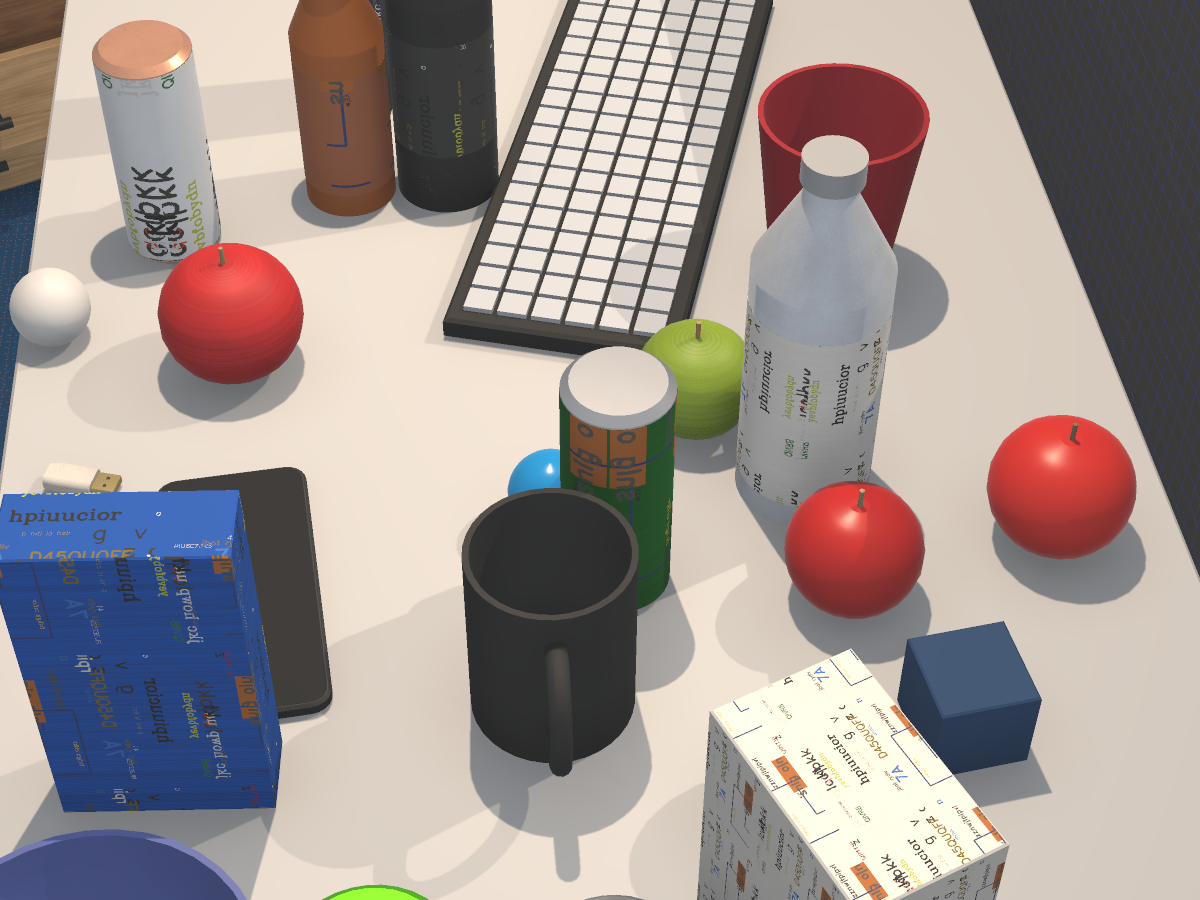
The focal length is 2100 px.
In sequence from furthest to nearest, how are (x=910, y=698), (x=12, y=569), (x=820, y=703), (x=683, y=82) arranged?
(x=683, y=82) → (x=910, y=698) → (x=12, y=569) → (x=820, y=703)

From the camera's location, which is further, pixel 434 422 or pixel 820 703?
pixel 434 422

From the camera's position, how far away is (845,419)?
100.7cm

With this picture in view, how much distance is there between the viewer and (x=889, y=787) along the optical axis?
0.728 meters

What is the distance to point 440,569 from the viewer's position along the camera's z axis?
3.401 ft

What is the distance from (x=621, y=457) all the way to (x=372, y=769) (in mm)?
182

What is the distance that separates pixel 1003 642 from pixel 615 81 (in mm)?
501

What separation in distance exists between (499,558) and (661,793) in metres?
0.128

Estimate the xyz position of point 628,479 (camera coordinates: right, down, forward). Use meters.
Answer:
(0.013, 0.013, 0.946)

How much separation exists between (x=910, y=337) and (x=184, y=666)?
1.562 ft

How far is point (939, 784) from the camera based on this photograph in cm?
72.9

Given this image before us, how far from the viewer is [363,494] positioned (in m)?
1.072

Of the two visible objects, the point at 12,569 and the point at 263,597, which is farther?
the point at 263,597

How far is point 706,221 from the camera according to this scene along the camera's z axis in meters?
1.206

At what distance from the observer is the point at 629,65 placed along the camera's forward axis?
1.308 m

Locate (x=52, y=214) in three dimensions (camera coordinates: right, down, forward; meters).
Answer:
(-0.321, -0.138, 1.230)

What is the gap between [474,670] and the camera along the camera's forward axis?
94.1 cm
